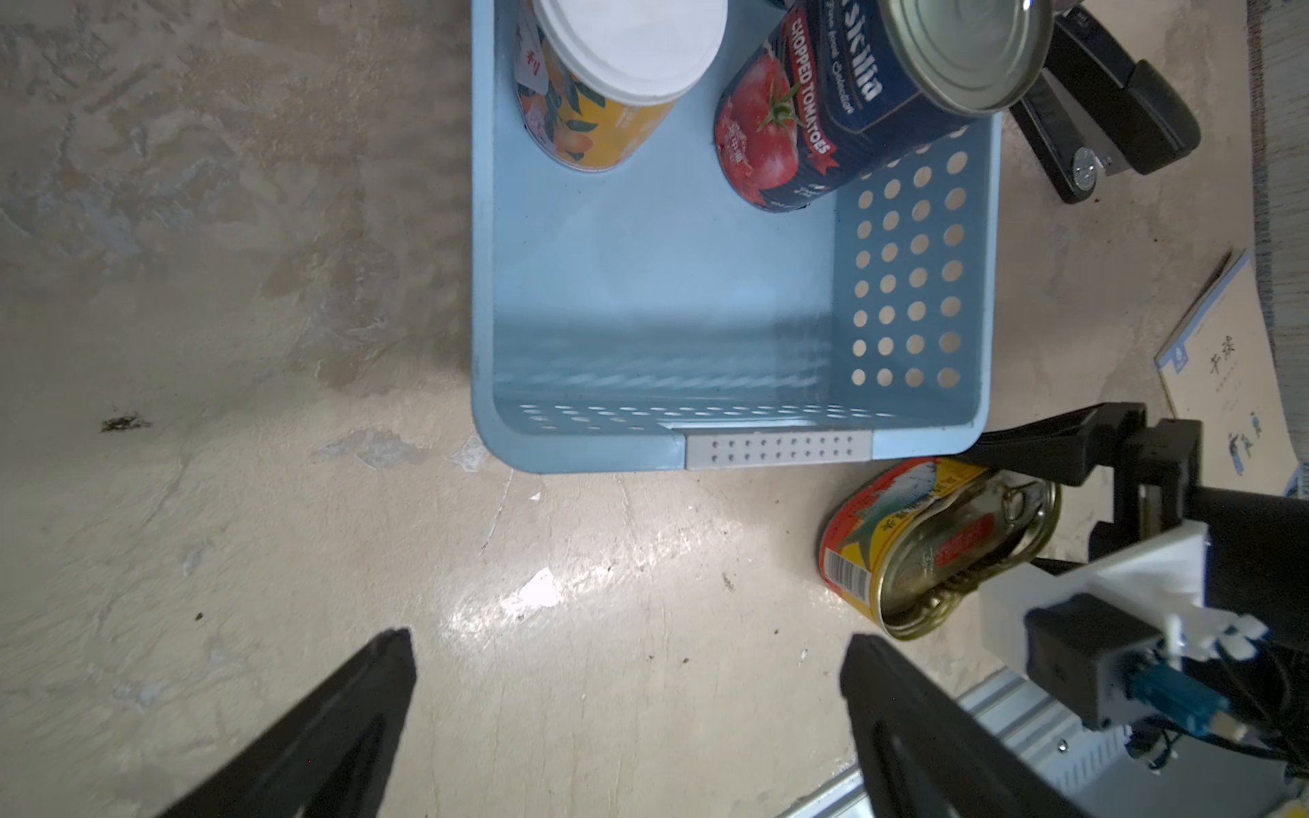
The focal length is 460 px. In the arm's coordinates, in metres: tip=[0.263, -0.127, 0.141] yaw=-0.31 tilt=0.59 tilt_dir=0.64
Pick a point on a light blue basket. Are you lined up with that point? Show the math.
Light blue basket: at (693, 330)
Where the gripper would land: (540, 514)
Offset right in the picture: about 0.077 m
Offset up in the picture: about 0.084 m
Picture right, in the arm's axes = (cos(yaw), sin(yaw)) = (cos(-0.31), sin(-0.31)) = (0.952, -0.305)
Picture up, in the arm's axes = (-sin(yaw), cos(yaw)) = (0.305, 0.952)
Move = offset right * picture right + offset up * picture up = 0.077 * (0.952, -0.305) + 0.084 * (0.305, 0.952) = (0.099, 0.056) m
Goal = tip + move = (0.263, -0.127) + (0.099, 0.056) = (0.362, -0.071) m
Distance to move = sqrt(0.099^2 + 0.056^2) = 0.114 m
Lined up (within 0.02 m)? 0.114 >= 0.02, so no
